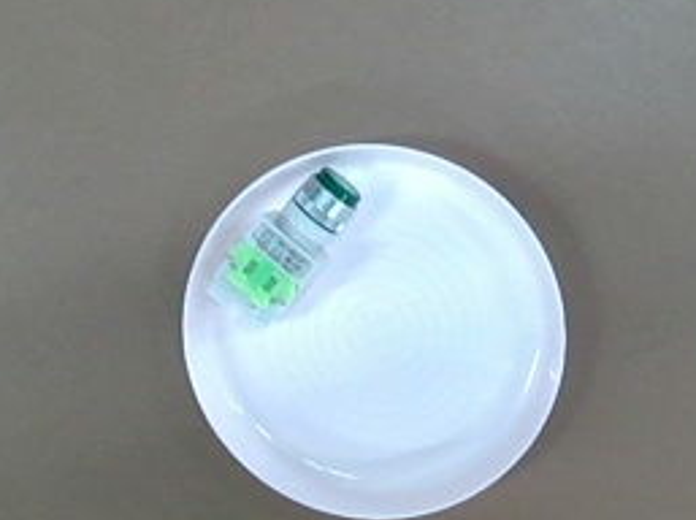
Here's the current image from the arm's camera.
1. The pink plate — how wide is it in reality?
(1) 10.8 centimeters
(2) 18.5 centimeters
(2)
